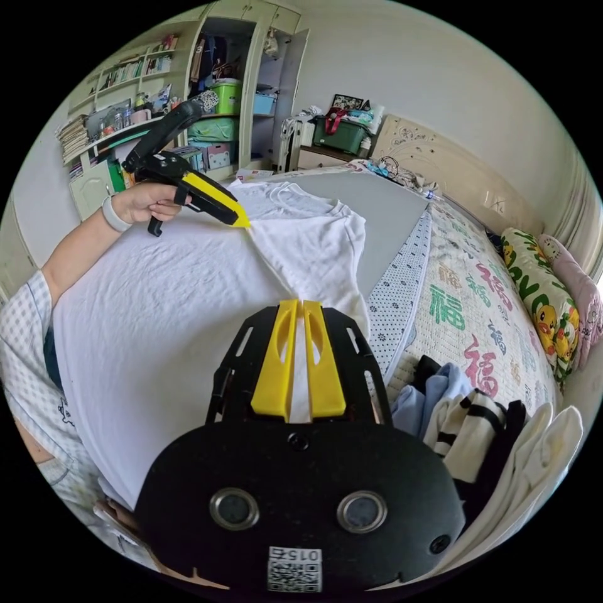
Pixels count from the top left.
* **deeper object, point (388, 240) vs point (345, 192):** point (345, 192)
* **more distant: point (421, 286) or point (421, 180):** point (421, 180)
* **depth at point (190, 259):** 262 millimetres
* **farther item, point (377, 252) vs point (370, 312):** point (377, 252)
